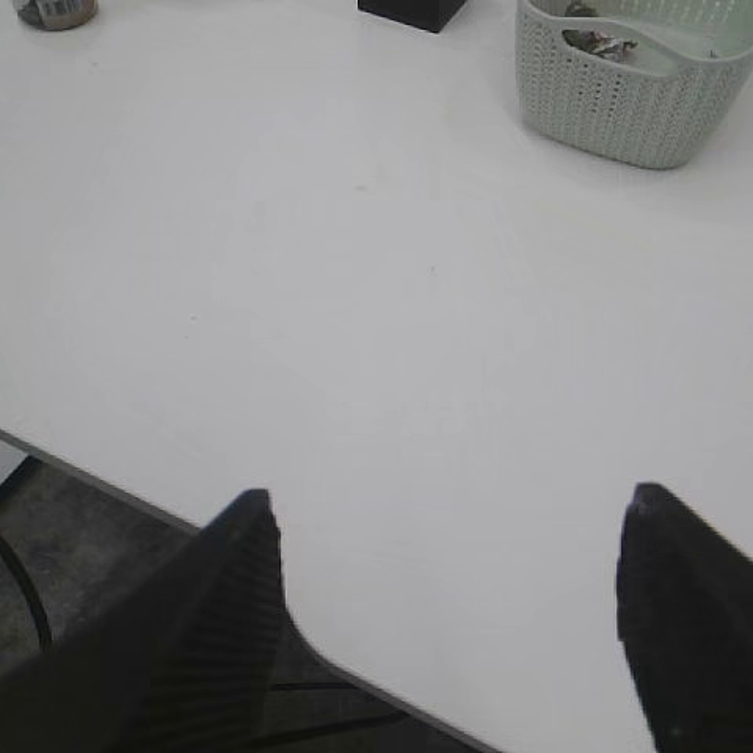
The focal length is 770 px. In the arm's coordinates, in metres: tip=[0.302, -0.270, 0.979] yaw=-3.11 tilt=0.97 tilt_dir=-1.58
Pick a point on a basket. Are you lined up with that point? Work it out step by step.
Basket: pixel (645, 110)
Where the gripper would land if lowered straight down: (407, 697)
Offset right in the image ≈ 0.142 m
Offset up in the image ≈ 0.327 m
Image right, in the arm's axes = (cos(yaw), sin(yaw)) = (cos(-3.11), sin(-3.11)) = (-1.000, -0.032)
Image up, in the arm's axes = (-sin(yaw), cos(yaw)) = (0.032, -1.000)
Move = offset right * image right + offset up * image up = 0.142 * (-1.000, -0.032) + 0.327 * (0.032, -1.000) = (-0.132, -0.332) m
Target = tip + move = (0.302, -0.270) + (-0.132, -0.332) = (0.170, -0.602) m
Distance to move = sqrt((-0.132)^2 + (-0.332)^2) = 0.357 m
Lined up (within 0.02 m)? 0.357 >= 0.02, so no
